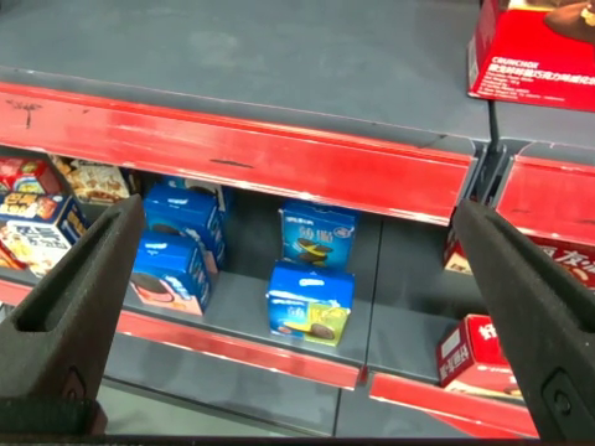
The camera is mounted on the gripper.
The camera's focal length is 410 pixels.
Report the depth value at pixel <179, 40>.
26.5 cm

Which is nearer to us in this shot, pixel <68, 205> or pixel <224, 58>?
Pixel <224, 58>

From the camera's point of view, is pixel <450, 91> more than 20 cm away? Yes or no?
Yes

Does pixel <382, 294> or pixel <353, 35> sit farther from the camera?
Pixel <382, 294>

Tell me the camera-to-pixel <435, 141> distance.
21.4 cm

